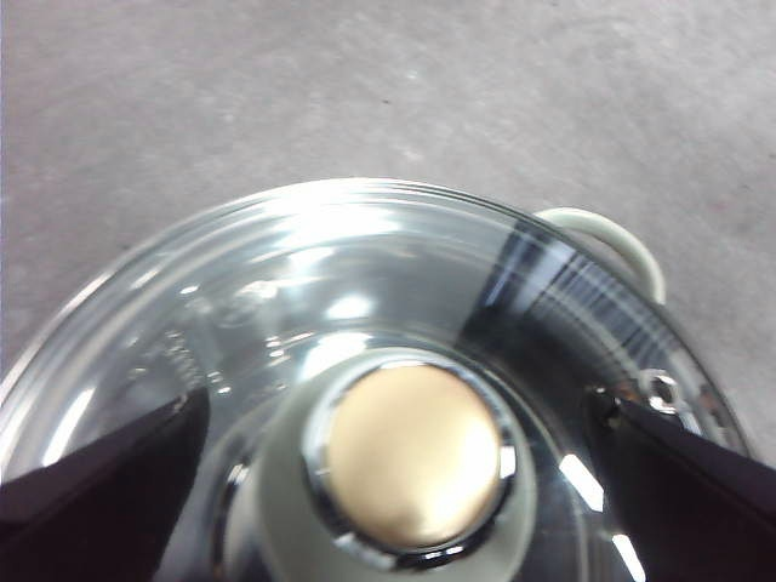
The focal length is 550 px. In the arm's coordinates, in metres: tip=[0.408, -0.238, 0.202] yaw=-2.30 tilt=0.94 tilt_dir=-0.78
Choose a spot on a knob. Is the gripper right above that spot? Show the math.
Knob: pixel (412, 455)
Where the gripper would land: (396, 402)
Gap right in the picture ≈ 0.003 m
Gap up in the picture ≈ -0.014 m
Picture right, in the arm's axes = (cos(yaw), sin(yaw)) = (cos(-2.30), sin(-2.30)) = (-0.666, -0.746)
Picture up, in the arm's axes = (-sin(yaw), cos(yaw)) = (0.746, -0.666)
Move = gap right · picture right + gap up · picture up = 0.003 · (-0.666, -0.746) + (-0.014) · (0.746, -0.666) = (-0.012, 0.007) m
Target = tip + move = (0.408, -0.238) + (-0.012, 0.007) = (0.396, -0.231) m
Length of the move = √((-0.012)² + 0.007²) = 0.014 m
Lined up (within 0.02 m)? 0.014 < 0.02, so yes
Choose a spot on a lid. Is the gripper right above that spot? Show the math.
Lid: pixel (304, 268)
Where the gripper would land: (396, 402)
Gap right in the picture ≈ -0.033 m
Gap up in the picture ≈ 0.080 m
Picture right, in the arm's axes = (cos(yaw), sin(yaw)) = (cos(-2.30), sin(-2.30)) = (-0.666, -0.746)
Picture up, in the arm's axes = (-sin(yaw), cos(yaw)) = (0.746, -0.666)
Move = gap right · picture right + gap up · picture up = -0.033 · (-0.666, -0.746) + 0.080 · (0.746, -0.666) = (0.082, -0.029) m
Target = tip + move = (0.408, -0.238) + (0.082, -0.029) = (0.490, -0.267) m
Length of the move = √(0.082² + (-0.029)²) = 0.087 m
Lined up (within 0.02 m)? 0.087 ≥ 0.02, so no
